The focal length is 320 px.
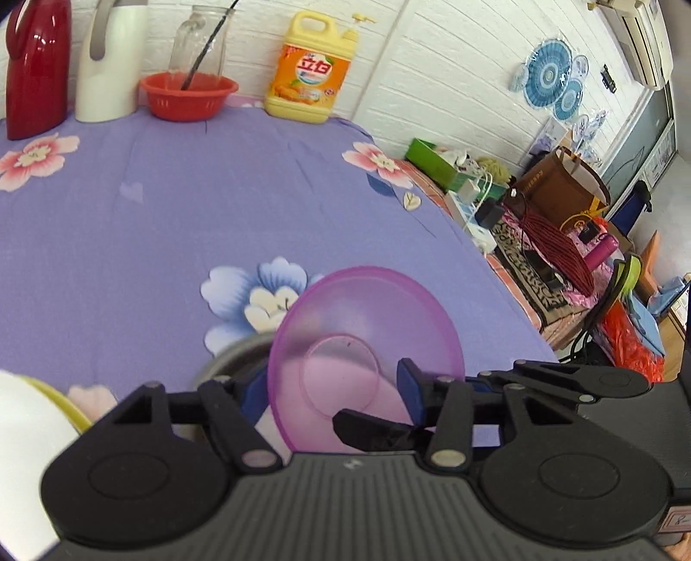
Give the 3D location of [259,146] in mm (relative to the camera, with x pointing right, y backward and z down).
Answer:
(-151, -451, -219)

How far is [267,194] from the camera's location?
368mm

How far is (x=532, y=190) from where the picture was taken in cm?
94.2

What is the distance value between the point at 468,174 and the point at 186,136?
69.6 centimetres

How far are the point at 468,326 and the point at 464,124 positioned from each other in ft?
2.81

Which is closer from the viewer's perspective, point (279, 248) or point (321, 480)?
point (321, 480)

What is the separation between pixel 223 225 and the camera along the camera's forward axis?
11.95 inches

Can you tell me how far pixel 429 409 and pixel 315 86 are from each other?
635 mm

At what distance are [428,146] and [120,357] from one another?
3.177 ft

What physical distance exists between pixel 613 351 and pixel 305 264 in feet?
3.61

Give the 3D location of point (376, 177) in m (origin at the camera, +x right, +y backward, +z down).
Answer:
(0.034, -0.511, -0.181)

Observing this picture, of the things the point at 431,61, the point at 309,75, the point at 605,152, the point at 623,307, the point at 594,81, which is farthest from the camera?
the point at 605,152

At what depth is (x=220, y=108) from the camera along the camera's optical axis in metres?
0.47

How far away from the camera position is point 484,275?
43.0cm

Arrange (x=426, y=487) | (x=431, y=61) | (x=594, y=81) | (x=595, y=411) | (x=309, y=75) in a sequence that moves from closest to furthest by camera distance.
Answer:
(x=426, y=487), (x=595, y=411), (x=309, y=75), (x=431, y=61), (x=594, y=81)

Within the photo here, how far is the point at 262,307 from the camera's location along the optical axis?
0.26 metres

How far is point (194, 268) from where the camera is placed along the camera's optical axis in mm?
254

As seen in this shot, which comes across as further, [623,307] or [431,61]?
[623,307]

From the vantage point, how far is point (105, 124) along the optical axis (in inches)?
13.93

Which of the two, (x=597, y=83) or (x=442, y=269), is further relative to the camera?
(x=597, y=83)

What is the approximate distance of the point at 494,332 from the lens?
350mm

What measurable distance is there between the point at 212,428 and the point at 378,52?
0.84 metres

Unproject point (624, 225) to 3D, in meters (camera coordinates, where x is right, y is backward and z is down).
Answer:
(2.437, -2.132, -0.559)
